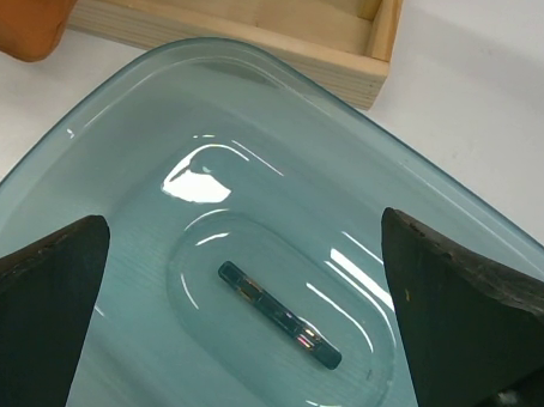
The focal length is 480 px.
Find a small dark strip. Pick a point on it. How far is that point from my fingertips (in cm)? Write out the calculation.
Where the fingertips would meet: pixel (243, 222), depth ≈ 14.9 cm
Small dark strip: pixel (279, 316), depth ≈ 32.9 cm
Forward = object depth - fingertip depth = 32.9 - 14.9 = 18.0 cm
Right of the fingertips ≈ 1.9 cm
Down from the fingertips ≈ 8.9 cm
Distance = sqrt(forward^2 + right^2 + down^2) = sqrt(18.0^2 + 1.9^2 + 8.9^2) = 20.2 cm
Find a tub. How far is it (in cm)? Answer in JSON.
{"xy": [234, 98], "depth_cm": 37.4}
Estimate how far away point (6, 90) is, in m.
0.406
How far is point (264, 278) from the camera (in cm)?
35.0
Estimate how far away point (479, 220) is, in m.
0.292
